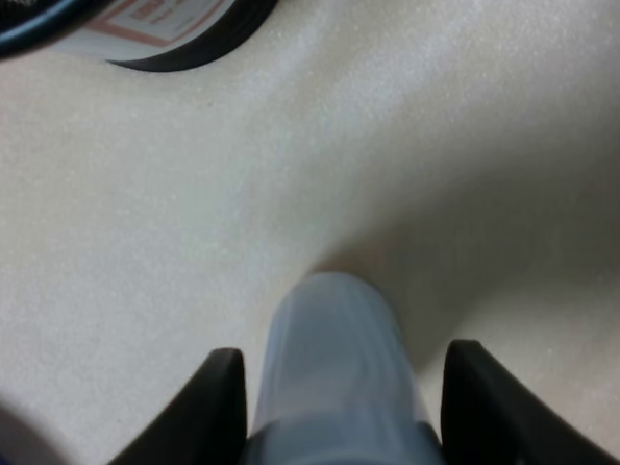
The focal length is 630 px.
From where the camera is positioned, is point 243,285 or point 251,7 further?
point 243,285

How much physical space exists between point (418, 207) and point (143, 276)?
8.9cm

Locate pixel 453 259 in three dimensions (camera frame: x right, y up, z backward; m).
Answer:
(0.043, -0.008, -0.191)

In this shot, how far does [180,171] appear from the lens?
0.195 m

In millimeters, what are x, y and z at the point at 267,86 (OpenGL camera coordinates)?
(-13, 43, -187)

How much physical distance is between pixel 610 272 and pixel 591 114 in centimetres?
4.6

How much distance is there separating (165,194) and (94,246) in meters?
0.029

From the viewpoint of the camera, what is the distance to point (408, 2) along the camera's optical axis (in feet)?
0.584

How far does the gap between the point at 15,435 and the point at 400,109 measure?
0.168 m

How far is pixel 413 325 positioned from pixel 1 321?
0.440 ft

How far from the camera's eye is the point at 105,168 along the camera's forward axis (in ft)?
0.647

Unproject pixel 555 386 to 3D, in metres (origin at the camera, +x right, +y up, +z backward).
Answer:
(0.075, -0.047, -0.195)

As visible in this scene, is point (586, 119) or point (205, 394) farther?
point (586, 119)

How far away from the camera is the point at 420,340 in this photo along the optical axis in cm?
19.7

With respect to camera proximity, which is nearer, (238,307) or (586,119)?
(586,119)

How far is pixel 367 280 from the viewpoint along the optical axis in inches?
7.68

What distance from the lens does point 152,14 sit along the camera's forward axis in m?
0.122

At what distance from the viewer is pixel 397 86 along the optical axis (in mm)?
183

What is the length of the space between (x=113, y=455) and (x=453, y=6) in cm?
17.8

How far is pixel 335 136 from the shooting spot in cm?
18.8

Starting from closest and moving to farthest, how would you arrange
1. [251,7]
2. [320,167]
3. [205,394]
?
[205,394] → [251,7] → [320,167]

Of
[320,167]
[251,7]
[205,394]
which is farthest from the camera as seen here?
[320,167]

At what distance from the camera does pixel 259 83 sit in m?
0.187
